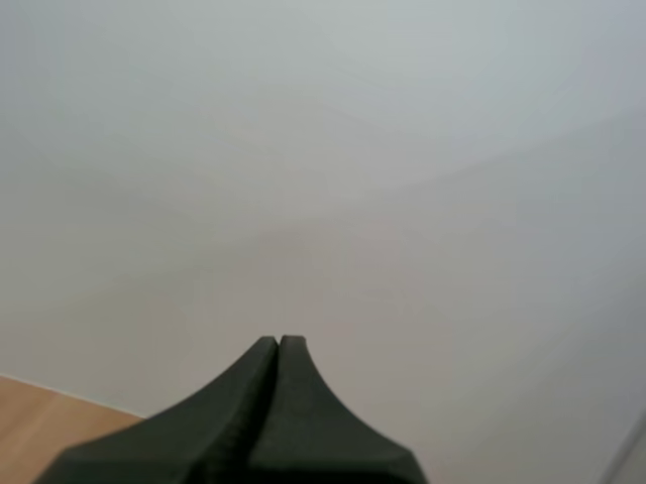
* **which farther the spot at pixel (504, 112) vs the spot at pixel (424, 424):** The spot at pixel (424, 424)
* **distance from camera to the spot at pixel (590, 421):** 0.455 m
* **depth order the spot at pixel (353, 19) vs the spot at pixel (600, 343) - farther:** The spot at pixel (600, 343)
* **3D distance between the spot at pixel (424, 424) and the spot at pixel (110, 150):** 0.454 m
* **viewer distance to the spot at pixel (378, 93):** 0.350 m
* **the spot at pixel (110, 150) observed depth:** 0.376 m
